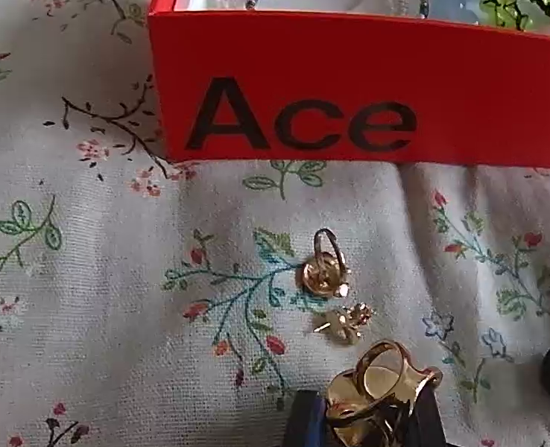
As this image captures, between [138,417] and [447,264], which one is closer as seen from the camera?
[138,417]

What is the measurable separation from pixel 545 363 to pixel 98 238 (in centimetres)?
13.2

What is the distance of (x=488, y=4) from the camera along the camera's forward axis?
0.527ft

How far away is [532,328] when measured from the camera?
0.476ft

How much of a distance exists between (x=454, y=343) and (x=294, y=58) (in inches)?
3.54

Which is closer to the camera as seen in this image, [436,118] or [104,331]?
[104,331]

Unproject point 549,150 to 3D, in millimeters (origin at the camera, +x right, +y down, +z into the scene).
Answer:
(94, -27, 172)

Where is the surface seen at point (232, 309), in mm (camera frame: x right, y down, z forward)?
(-12, 22, 143)

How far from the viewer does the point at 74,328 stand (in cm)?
13.7

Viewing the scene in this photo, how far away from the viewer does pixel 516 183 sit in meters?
0.175

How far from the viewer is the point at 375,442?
111mm

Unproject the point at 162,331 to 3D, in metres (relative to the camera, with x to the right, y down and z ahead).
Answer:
(-0.030, 0.027, 0.138)

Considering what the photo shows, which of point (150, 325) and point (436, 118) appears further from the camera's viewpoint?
point (436, 118)

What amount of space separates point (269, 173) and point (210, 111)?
28mm

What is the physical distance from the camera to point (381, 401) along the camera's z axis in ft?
0.360

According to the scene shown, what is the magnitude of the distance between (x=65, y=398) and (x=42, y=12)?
0.170 metres

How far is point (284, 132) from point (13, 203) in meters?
0.087

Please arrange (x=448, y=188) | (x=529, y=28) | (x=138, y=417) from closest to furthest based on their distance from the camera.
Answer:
(x=138, y=417), (x=529, y=28), (x=448, y=188)

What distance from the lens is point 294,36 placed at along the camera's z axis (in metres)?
0.140

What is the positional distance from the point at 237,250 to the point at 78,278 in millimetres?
46

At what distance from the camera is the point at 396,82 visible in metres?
0.152

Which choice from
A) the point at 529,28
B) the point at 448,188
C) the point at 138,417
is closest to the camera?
the point at 138,417

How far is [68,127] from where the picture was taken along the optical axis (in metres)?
0.173
